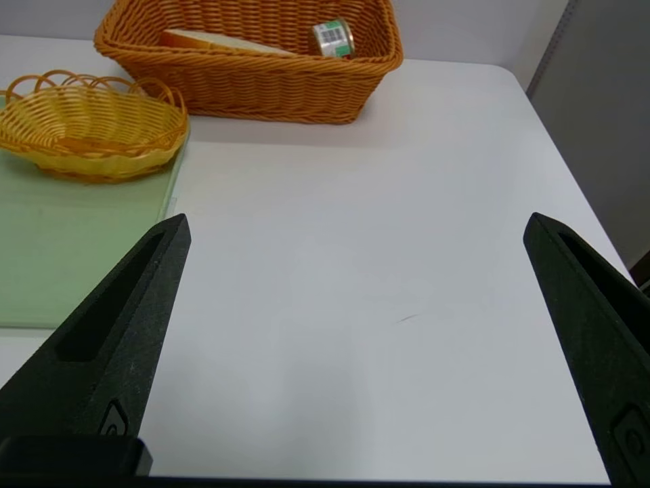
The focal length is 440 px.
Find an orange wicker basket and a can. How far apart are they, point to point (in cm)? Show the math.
Orange wicker basket: at (243, 85), depth ≈ 43.3 cm
Can: at (330, 36), depth ≈ 47.0 cm
Difference across the image ≈ 11.0 cm
Depth difference = 47.0 − 43.3 = 3.7 cm
Straight-line distance = √(difference across the image² + depth difference²) = √(11.0² + 3.7²) = 11.6 cm
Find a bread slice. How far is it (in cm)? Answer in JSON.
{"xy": [183, 36], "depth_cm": 44.9}
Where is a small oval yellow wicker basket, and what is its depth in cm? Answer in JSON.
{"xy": [84, 123], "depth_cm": 42.6}
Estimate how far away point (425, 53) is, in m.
0.593
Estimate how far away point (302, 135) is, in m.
0.471
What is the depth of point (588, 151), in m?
0.879
